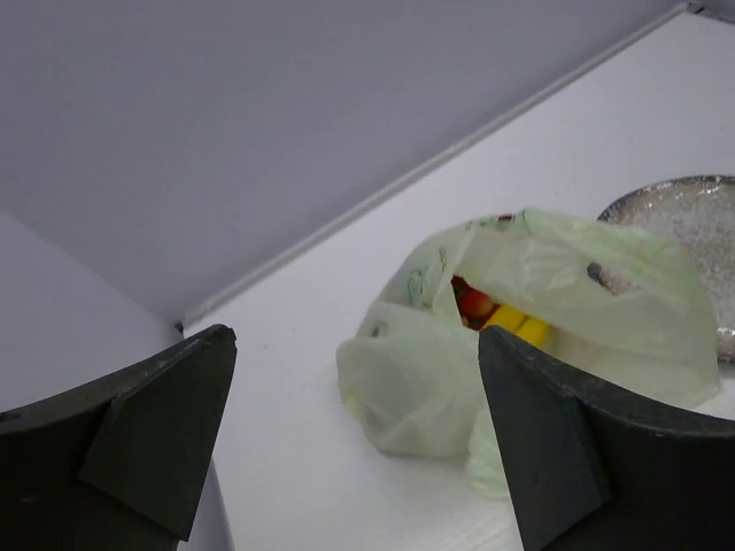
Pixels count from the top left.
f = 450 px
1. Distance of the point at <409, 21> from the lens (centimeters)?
It's roughly 64.3 centimeters from the lens.
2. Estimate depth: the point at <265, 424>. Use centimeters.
Its depth is about 62.5 centimeters.
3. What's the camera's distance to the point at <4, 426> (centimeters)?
It's roughly 6.8 centimeters from the lens.
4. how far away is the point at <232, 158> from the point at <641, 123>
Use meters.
They're about 0.640 meters apart.
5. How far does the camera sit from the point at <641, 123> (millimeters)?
704 millimeters or so.
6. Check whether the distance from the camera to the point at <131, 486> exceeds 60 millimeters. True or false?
true
